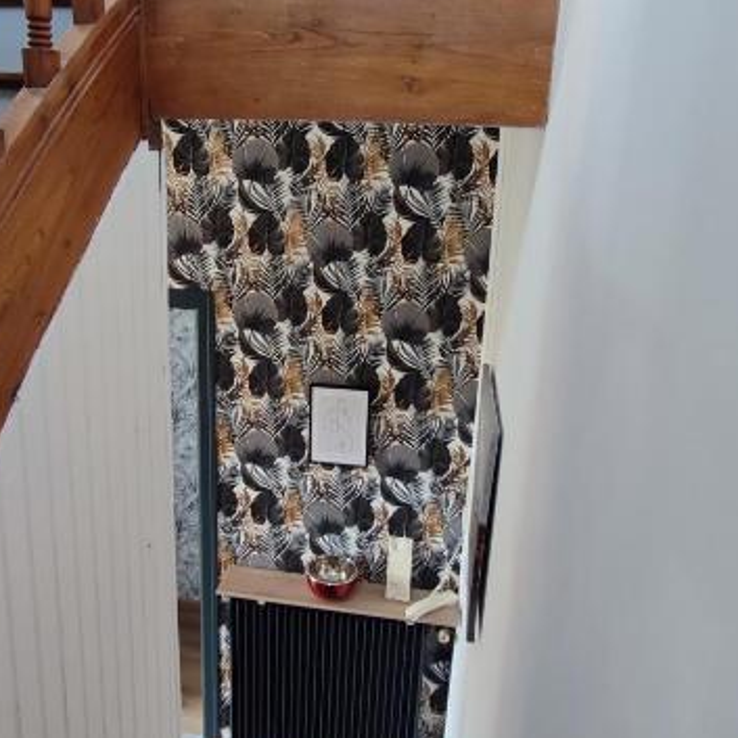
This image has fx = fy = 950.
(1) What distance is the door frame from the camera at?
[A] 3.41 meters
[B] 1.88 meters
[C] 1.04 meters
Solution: A
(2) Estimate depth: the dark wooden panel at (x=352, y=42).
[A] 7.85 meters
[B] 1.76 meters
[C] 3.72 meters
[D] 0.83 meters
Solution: B
